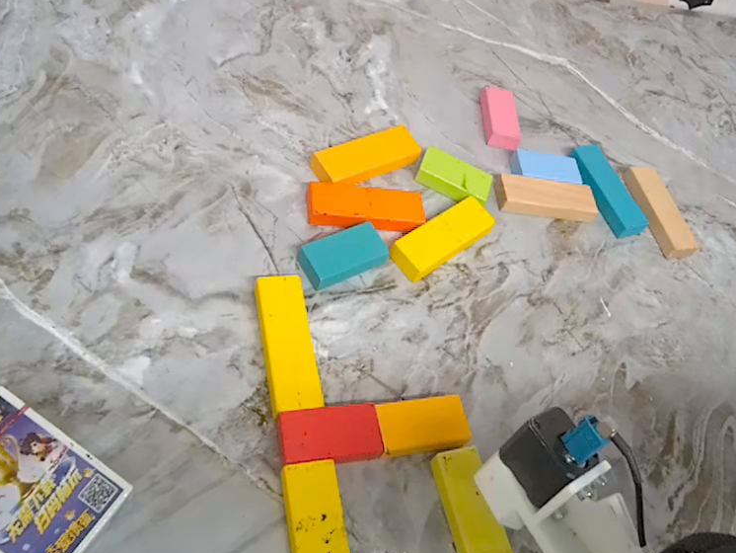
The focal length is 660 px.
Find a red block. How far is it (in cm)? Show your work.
Pixel: (333, 432)
Opposite edges: (281, 439), (380, 430)
Apparent span = sqrt((380 - 281)^2 + (439 - 430)^2) = 99 px
Real span ≈ 6.0 cm
Depth = focal length * real span / apparent span = 660 * 6.0 / 99 = 40.0 cm
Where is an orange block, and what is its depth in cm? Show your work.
Pixel: (340, 204)
Opposite edges: (307, 203), (424, 212)
Apparent span = sqrt((424 - 307)^2 + (212 - 203)^2) = 117 px
Real span ≈ 8.9 cm
Depth = focal length * real span / apparent span = 660 * 8.9 / 117 = 50.2 cm
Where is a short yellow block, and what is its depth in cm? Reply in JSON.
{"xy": [314, 506], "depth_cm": 37.1}
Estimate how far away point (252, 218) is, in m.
0.48
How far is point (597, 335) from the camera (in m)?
0.52
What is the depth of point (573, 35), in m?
0.72
